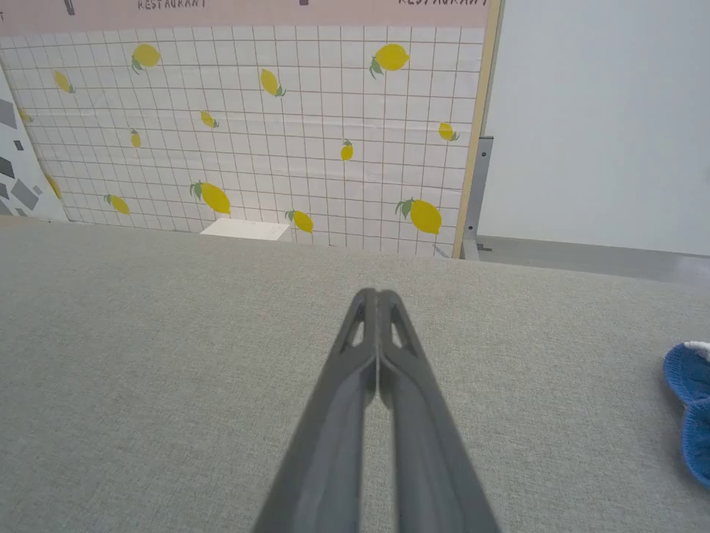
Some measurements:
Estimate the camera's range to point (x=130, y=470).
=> 8.6 inches
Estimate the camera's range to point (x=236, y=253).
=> 17.6 inches
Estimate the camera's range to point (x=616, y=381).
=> 10.5 inches
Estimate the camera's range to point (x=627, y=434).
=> 9.0 inches
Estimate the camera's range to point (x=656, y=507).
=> 7.5 inches
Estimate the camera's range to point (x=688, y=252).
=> 37.2 inches
